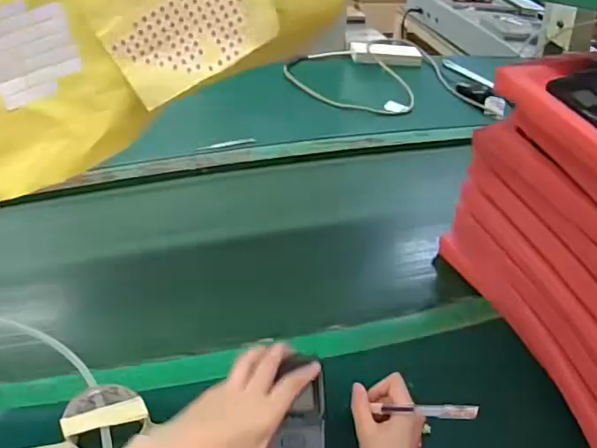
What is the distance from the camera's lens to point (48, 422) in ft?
1.653

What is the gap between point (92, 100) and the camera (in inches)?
14.02

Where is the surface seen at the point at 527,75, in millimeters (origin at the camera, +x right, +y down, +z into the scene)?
(239, -145, 496)

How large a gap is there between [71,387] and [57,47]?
1.264 ft

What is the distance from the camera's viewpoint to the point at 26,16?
0.989 feet

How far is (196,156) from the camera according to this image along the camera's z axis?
0.857m

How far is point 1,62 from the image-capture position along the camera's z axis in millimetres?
313

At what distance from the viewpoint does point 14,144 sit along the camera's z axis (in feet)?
1.159

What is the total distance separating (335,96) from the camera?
1.056 m

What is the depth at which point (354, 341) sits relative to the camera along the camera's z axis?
563 mm

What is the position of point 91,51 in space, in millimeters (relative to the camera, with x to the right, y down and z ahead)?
(-132, -119, 335)

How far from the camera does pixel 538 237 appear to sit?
57.3 centimetres

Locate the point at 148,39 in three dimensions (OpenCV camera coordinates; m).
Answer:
(-0.095, -0.127, 0.345)
